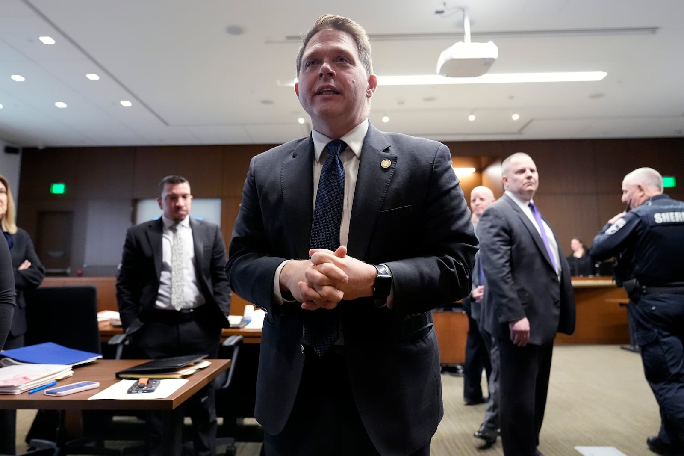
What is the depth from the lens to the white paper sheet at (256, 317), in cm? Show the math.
Edge pixels: (260, 308), (248, 328)
Physical size across the line of sight ≈ 16.8 cm
Apparent size = √((260 − 248)² + (328 − 308)²) = 23 px
Focal length ≈ 420 px
Distance from the camera = focal length × physical size ÷ apparent size = 420 × 16.8 ÷ 23 = 306.8 cm
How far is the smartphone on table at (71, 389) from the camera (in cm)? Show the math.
Edge pixels: (44, 394), (98, 383)
Physical size across the line of sight ≈ 19.0 cm
Apparent size = √((98 − 44)² + (394 − 383)²) = 55 px
Distance from the camera = focal length × physical size ÷ apparent size = 420 × 19.0 ÷ 55 = 145.1 cm
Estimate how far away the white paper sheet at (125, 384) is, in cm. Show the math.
Edge pixels: (89, 399), (188, 379)
Physical size across the line of sight ≈ 34.4 cm
Apparent size = √((188 − 89)² + (399 − 379)²) = 101 px
Distance from the camera = focal length × physical size ÷ apparent size = 420 × 34.4 ÷ 101 = 143.0 cm
